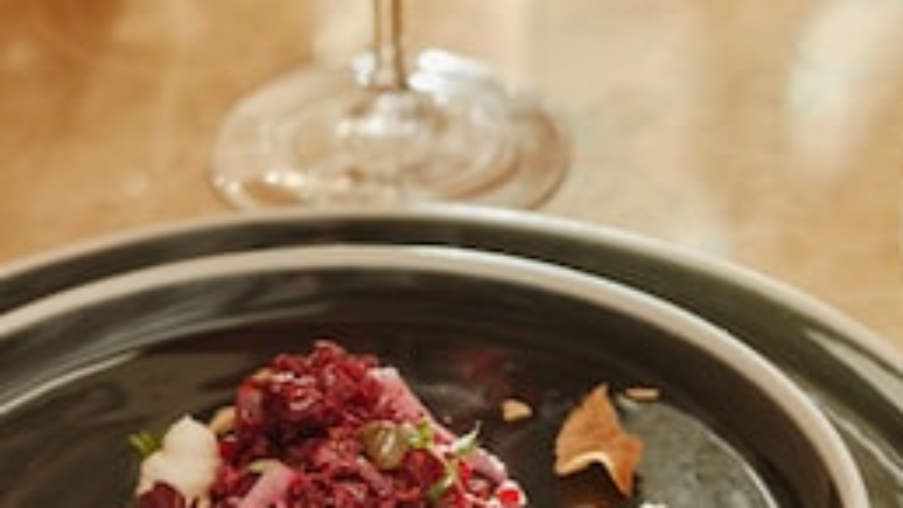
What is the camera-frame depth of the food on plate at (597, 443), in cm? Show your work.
Opposite edges: (600, 385), (626, 501)
True size parallel to the image plane ≈ 3.2 cm
Size in pixels = √((626 - 600)² + (501 - 385)²) = 119 px
Focal length ≈ 3290 px
Distance = focal length × true size / size in pixels = 3290 × 3.2 / 119 = 88.5 cm
